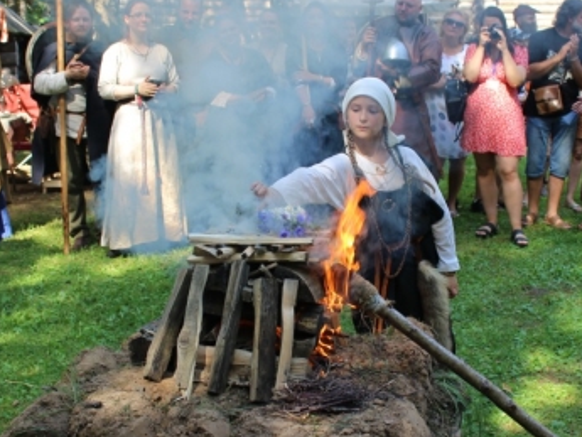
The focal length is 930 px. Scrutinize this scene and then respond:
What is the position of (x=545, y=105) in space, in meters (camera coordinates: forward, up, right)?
(8.75, 1.07, 2.41)

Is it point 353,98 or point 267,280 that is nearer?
point 267,280

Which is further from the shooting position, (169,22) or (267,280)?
(169,22)

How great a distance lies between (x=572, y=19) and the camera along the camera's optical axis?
28.7 ft

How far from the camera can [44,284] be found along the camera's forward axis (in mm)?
7286

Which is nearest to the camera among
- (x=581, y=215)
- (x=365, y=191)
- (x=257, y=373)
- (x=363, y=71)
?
(x=257, y=373)

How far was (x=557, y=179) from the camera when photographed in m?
9.06

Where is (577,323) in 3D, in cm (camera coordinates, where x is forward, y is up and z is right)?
(631, -72, 197)

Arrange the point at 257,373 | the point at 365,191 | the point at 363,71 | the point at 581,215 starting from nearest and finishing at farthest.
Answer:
the point at 257,373, the point at 365,191, the point at 363,71, the point at 581,215

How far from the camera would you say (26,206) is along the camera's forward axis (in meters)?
10.3

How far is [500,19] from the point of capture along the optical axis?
831 centimetres

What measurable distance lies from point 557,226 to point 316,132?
2950mm

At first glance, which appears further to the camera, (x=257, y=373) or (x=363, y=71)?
(x=363, y=71)

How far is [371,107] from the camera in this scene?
418 centimetres

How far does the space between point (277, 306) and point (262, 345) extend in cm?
19

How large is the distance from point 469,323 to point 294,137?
2.10 metres

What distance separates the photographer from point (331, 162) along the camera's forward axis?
4.27 metres

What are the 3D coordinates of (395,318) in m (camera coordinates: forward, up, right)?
(3.22, -0.35, 0.36)

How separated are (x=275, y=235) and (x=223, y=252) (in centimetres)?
43

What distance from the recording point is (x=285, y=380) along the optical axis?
334 centimetres

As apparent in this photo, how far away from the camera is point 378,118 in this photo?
4197 mm

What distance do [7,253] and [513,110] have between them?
466 centimetres

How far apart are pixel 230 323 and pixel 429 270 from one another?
1247 millimetres
